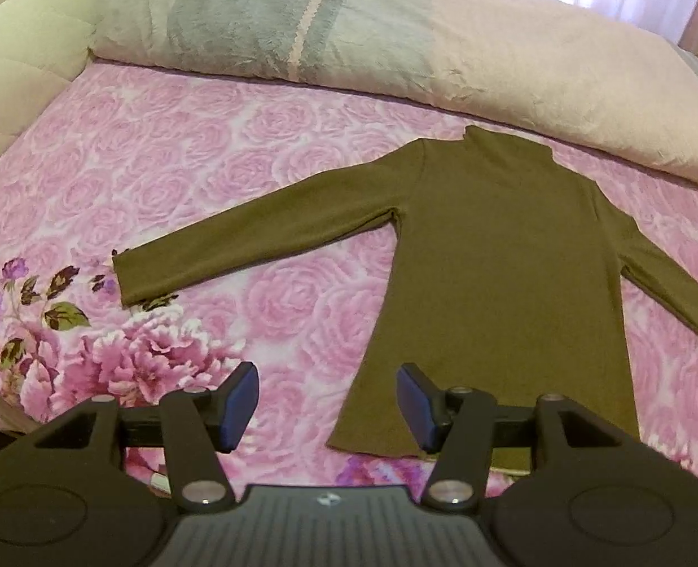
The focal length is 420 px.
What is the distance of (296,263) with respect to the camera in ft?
1.779

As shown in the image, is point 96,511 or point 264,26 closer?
point 96,511

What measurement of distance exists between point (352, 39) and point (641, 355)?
0.723m

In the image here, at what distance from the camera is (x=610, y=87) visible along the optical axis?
2.269 ft

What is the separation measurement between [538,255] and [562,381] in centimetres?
18.7

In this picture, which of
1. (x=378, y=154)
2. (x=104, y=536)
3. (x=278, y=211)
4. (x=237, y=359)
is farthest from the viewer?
(x=378, y=154)

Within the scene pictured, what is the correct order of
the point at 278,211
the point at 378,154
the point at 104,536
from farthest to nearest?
the point at 378,154 → the point at 278,211 → the point at 104,536

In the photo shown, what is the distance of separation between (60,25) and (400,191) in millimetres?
868

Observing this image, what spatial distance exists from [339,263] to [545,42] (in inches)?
28.12

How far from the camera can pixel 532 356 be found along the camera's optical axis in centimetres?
47.8

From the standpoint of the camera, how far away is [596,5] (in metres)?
1.212

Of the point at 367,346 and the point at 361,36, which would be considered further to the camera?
the point at 361,36

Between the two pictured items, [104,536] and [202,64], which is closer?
[104,536]

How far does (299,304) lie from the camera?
51.0cm

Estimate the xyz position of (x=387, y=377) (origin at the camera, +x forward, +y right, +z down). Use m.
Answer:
(0.459, 0.043, 0.103)

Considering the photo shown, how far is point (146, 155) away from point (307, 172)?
285 mm

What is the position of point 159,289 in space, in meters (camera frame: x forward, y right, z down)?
(0.503, -0.241, 0.009)

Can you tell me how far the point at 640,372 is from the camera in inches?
18.44

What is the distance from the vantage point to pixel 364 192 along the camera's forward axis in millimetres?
604

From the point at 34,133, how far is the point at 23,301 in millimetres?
446

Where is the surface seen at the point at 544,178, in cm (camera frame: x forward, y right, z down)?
(64.8, 33.2, -17.5)

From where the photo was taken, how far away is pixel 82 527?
0.152ft

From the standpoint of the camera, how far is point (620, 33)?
855mm
